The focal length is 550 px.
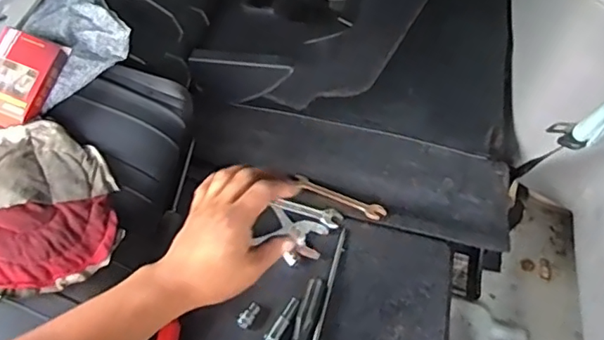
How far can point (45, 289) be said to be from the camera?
21.30 inches

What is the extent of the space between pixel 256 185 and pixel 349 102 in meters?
0.354

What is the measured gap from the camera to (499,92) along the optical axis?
889mm

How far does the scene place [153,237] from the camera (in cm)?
67.9

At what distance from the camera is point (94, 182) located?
57.8cm

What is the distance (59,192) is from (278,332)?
290 millimetres

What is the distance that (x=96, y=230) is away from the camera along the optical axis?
569 mm

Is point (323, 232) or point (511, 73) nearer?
point (323, 232)

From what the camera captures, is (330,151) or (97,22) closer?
(97,22)

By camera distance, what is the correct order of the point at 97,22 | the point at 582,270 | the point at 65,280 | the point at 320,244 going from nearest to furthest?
the point at 65,280
the point at 97,22
the point at 320,244
the point at 582,270

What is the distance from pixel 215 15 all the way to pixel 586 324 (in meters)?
0.671

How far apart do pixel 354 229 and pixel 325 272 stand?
7.4 centimetres

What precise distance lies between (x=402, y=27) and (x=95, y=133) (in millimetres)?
546

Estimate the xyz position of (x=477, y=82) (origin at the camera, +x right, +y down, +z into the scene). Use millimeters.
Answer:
(281, -141, 894)

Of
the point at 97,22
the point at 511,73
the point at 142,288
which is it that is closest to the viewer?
the point at 142,288

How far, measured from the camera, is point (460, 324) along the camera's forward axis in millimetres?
790

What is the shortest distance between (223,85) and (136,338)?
0.411 meters

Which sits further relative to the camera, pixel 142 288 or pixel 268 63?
pixel 268 63

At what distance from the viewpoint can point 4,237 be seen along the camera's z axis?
54.7cm

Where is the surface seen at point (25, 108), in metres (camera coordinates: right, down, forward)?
(-0.299, -0.066, 0.577)

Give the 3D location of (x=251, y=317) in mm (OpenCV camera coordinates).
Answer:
(-60, 172, 652)

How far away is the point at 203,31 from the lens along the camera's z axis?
30.77 inches

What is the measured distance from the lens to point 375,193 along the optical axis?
780 millimetres
